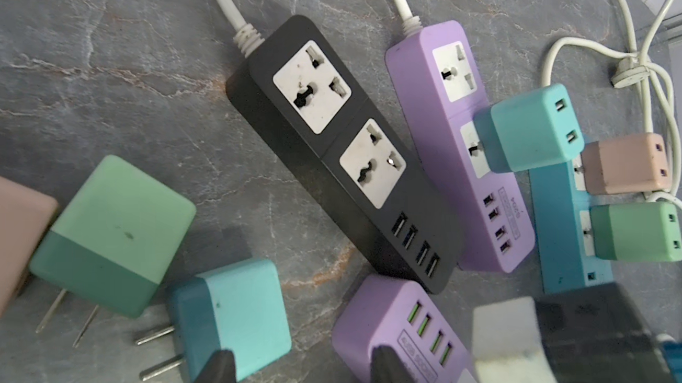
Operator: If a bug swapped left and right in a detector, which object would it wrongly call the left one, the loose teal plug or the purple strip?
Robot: The purple strip
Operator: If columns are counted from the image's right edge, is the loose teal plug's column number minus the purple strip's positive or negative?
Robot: Positive
